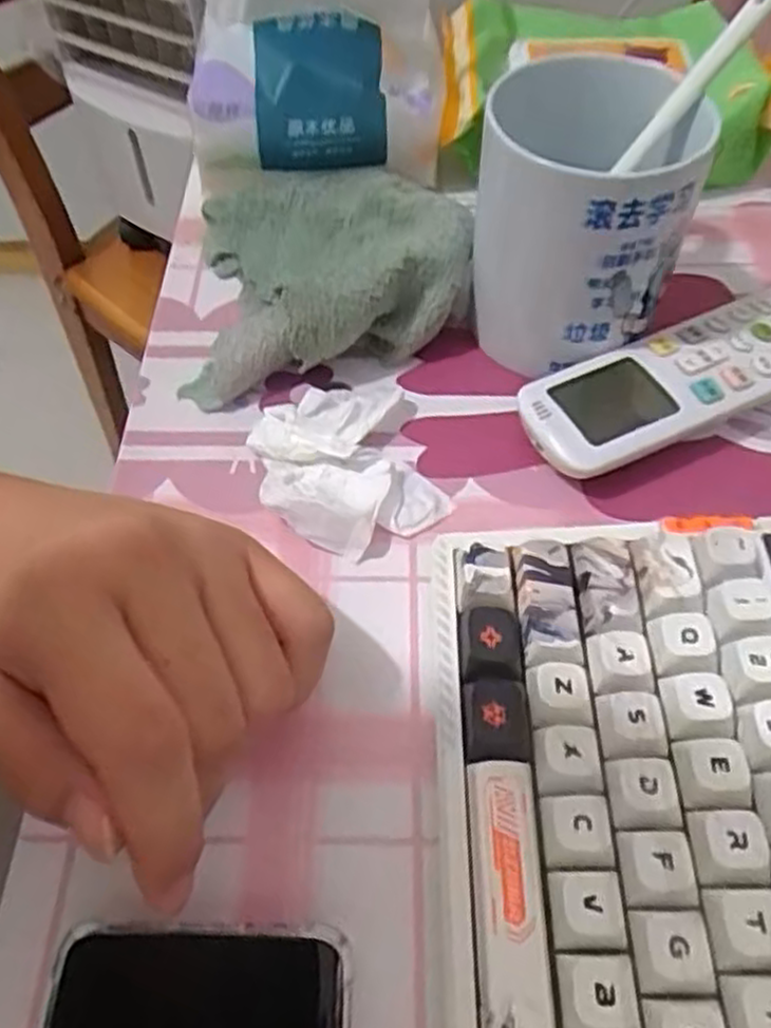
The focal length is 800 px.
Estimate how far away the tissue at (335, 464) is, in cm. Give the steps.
Edges: (286, 404), (358, 561)
Actual size: about 6.7 cm
Size in pixels = sqrt((358 - 286)^2 + (561 - 404)^2) = 173 px
Depth = focal length * actual size / size in pixels = 800 * 6.7 / 173 = 31.0 cm
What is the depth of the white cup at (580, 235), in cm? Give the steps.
Edges: (558, 55), (558, 370)
Actual size: about 12.4 cm
Size in pixels = 370 - 55 = 315 px
Depth = focal length * actual size / size in pixels = 800 * 12.4 / 315 = 31.5 cm
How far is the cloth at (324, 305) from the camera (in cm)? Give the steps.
Edges: (203, 257), (472, 257)
Actual size: about 12.0 cm
Size in pixels = 472 - 203 = 269 px
Depth = focal length * actual size / size in pixels = 800 * 12.0 / 269 = 35.7 cm
